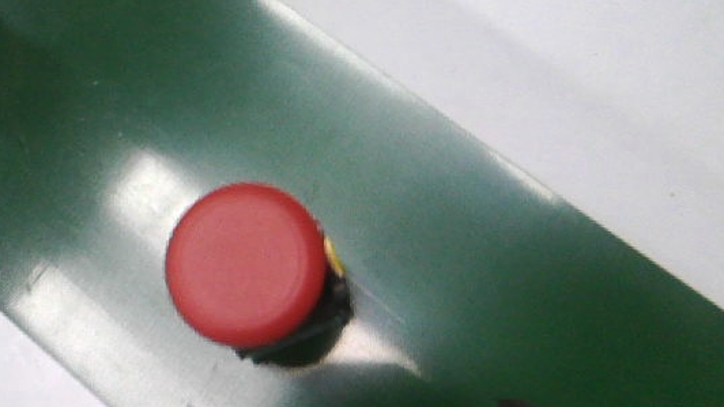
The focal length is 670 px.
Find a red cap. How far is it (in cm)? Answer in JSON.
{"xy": [247, 264], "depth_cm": 13.9}
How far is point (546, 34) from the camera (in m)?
0.298
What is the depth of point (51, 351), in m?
0.230
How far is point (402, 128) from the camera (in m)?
0.226
